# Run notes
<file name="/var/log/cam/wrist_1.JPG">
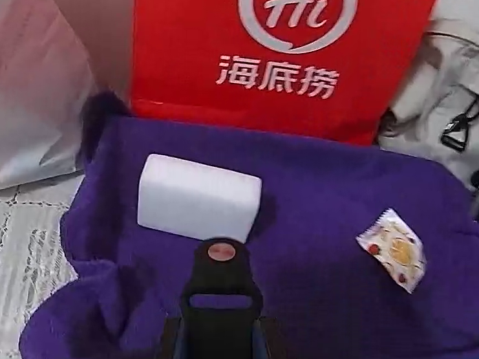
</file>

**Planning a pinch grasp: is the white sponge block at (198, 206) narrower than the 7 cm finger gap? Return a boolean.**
True

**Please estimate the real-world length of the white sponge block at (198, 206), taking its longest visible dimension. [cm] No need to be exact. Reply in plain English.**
Maybe 8 cm.

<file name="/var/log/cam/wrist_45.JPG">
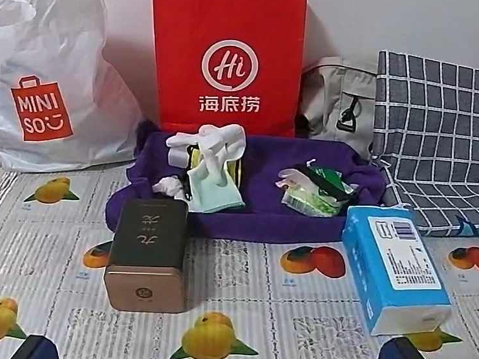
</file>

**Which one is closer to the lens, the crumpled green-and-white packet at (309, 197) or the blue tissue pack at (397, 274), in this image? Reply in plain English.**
The blue tissue pack is in front.

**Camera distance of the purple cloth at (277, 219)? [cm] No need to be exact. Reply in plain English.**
49 cm.

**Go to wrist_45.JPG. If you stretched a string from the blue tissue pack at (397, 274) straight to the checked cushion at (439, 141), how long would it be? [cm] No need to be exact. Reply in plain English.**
Looks like 33 cm.

